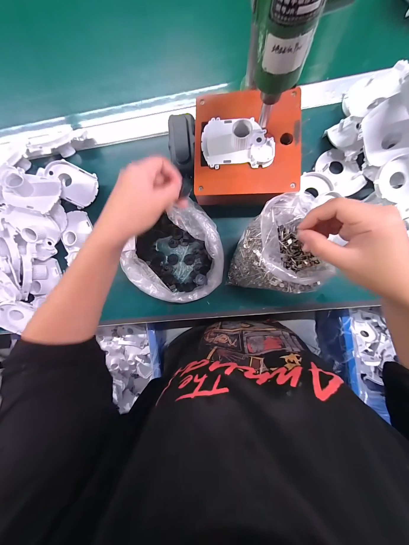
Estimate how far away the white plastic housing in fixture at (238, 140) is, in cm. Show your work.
Edges: (200, 143), (275, 143)
Actual span ≈ 10.4 cm
Apparent span = 275 - 200 = 75 px
Focal length ≈ 200 px
Distance = focal length · actual span / apparent span = 200 · 10.4 / 75 = 27.7 cm
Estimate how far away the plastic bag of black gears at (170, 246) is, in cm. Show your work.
Edges: (133, 285), (213, 222)
Actual span ≈ 17.6 cm
Apparent span = √((213 - 133)² + (285 - 222)²) = 102 px
Distance = focal length · actual span / apparent span = 200 · 17.6 / 102 = 34.5 cm
